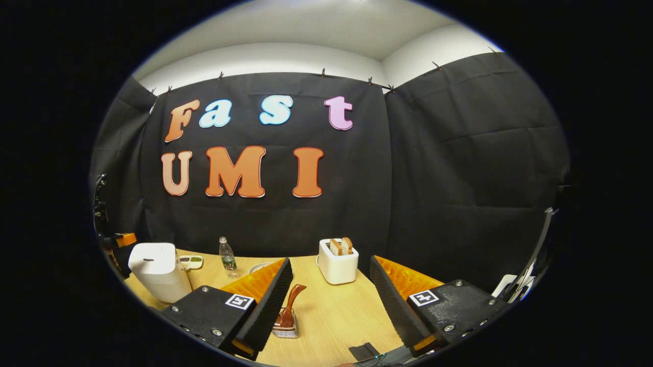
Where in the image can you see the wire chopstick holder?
(285, 330)

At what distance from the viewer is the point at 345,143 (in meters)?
0.95

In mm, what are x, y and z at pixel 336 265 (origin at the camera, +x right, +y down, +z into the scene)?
(29, 321, 524)

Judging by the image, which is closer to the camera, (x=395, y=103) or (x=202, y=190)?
(x=202, y=190)

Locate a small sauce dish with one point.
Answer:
(191,262)

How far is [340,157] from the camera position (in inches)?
37.01

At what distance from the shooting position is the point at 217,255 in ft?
2.48

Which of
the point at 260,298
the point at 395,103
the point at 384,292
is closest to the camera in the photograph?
the point at 260,298

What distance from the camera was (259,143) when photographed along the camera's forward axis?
32.14 inches

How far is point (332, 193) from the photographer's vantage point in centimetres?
93.0

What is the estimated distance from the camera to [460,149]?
21.88 inches

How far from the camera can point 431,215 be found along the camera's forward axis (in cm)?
69.0

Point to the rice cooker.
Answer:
(155, 270)

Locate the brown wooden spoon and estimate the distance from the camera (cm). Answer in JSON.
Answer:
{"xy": [290, 305], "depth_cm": 28.6}

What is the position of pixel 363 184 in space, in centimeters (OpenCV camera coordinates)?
(21.1, -1.8, 95.5)

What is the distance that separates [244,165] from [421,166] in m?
0.96

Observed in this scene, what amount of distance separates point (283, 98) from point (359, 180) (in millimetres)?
751

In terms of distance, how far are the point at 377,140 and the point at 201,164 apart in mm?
1103

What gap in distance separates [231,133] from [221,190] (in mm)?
379

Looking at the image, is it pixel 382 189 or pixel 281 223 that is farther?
pixel 382 189

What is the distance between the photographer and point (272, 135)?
831 mm
